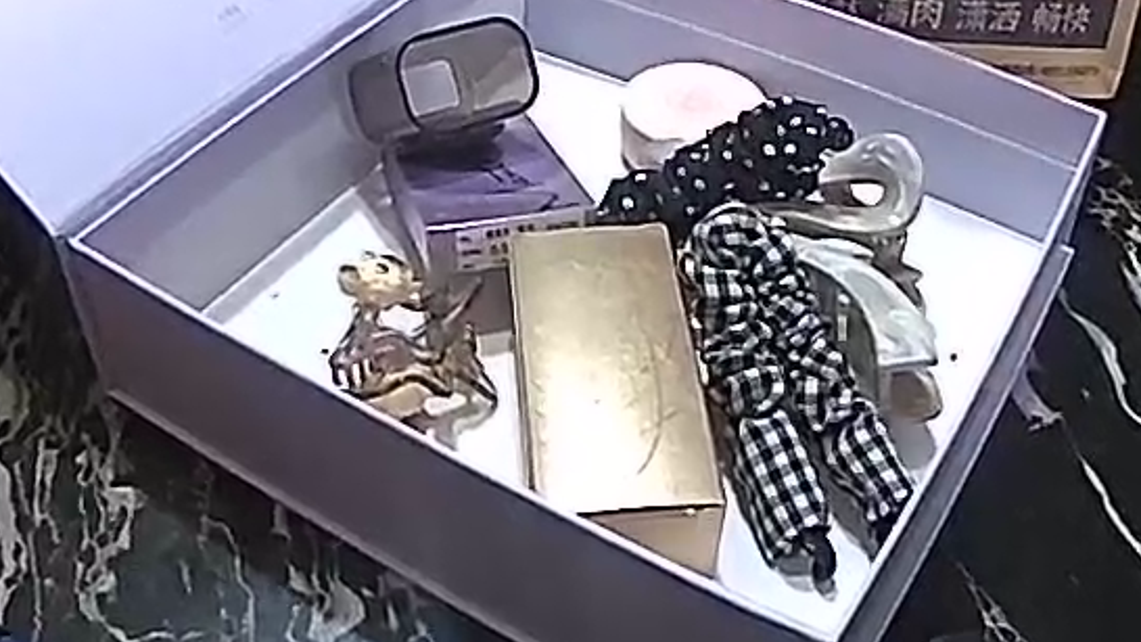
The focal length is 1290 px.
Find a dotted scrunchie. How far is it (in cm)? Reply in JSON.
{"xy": [726, 168], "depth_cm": 35.6}
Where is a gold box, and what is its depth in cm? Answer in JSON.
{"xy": [611, 398], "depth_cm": 30.7}
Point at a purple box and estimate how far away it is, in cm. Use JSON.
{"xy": [494, 187], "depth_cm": 37.6}
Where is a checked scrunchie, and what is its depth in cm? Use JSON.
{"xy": [788, 377], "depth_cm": 32.3}
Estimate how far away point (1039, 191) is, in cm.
39.0
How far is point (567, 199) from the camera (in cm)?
36.8
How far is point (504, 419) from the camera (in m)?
0.356
